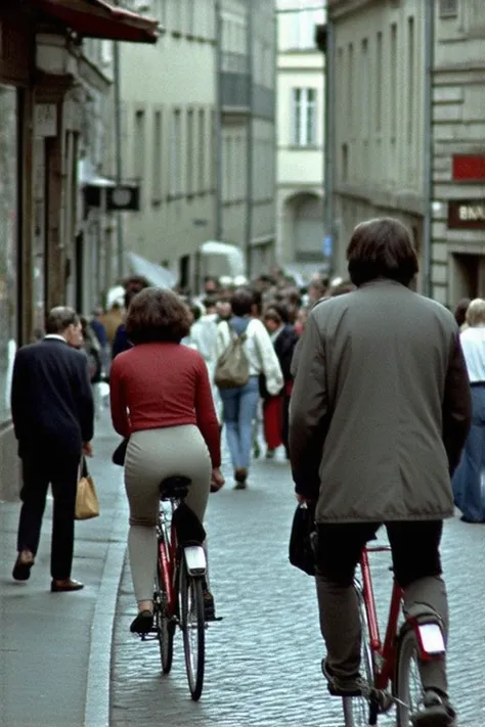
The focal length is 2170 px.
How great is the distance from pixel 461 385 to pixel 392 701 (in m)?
1.04

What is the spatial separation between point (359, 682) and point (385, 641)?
0.16 metres

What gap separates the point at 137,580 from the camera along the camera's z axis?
30.4 feet

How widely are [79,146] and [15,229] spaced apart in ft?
39.0

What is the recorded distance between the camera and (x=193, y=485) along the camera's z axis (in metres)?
8.98

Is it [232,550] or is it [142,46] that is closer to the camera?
[232,550]

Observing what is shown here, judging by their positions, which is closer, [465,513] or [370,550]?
[370,550]

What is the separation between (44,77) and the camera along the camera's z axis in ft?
57.4

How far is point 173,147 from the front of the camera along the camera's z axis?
173ft

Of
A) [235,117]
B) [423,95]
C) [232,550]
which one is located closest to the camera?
[232,550]

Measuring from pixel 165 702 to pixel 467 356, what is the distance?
7.08m

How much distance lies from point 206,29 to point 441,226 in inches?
1076

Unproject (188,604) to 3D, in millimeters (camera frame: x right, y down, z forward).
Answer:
(-219, 986, 8875)

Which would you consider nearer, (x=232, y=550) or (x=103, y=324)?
(x=232, y=550)

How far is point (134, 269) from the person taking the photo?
145ft

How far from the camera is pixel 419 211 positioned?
1379 inches

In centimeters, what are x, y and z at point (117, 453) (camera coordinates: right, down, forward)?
(-54, 39, 930)

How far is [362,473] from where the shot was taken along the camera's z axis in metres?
6.75

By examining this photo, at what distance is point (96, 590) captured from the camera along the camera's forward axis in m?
11.8

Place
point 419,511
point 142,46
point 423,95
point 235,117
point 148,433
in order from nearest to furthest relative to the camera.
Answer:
point 419,511
point 148,433
point 423,95
point 142,46
point 235,117

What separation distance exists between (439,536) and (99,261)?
3201 centimetres

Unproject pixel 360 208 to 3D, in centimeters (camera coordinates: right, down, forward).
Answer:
(264, -347, 4856)

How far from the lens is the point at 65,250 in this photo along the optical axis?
2148 cm
